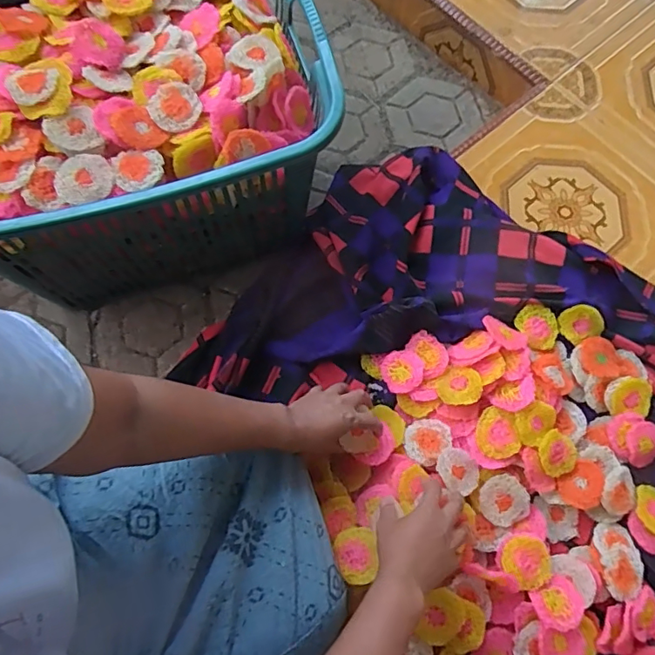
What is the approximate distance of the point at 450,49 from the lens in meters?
1.040

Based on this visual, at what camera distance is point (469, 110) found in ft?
3.390

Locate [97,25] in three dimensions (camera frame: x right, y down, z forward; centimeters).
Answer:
(-29.9, -39.4, 67.2)

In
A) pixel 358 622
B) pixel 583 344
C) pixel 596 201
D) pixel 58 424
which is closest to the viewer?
pixel 58 424

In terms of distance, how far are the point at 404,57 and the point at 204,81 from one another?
57.8 cm

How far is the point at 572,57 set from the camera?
3.131ft

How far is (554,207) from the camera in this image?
2.823 feet

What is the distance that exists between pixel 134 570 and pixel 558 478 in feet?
1.756

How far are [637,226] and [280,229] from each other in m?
0.587

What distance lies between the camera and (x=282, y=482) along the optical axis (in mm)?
611

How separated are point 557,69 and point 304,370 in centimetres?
73.1

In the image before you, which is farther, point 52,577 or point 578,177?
point 578,177

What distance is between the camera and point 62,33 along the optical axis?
0.669 metres

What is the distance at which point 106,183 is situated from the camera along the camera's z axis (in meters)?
0.606

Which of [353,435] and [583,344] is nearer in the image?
[353,435]

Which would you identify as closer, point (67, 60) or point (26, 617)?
point (26, 617)

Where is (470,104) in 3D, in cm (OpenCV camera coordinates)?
(28.9, -45.1, 103.9)

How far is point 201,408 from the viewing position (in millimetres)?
497

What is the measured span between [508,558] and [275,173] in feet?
1.865

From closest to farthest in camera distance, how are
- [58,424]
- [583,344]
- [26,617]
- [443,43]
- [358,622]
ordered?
1. [26,617]
2. [58,424]
3. [358,622]
4. [583,344]
5. [443,43]

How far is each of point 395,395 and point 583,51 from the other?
0.749 m

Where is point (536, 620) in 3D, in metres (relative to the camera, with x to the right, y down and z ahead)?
(0.254, 0.356, 0.625)

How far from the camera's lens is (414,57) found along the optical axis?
107.4 centimetres
